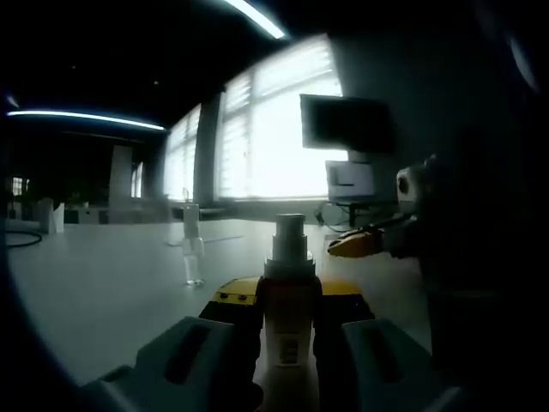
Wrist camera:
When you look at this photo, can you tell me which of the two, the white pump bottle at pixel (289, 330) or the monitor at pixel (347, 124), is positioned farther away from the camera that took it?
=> The monitor.
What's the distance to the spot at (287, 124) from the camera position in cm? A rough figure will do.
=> 172 cm.
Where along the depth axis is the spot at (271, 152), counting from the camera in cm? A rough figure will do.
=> 183 cm.
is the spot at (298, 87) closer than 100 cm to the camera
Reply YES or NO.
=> NO.
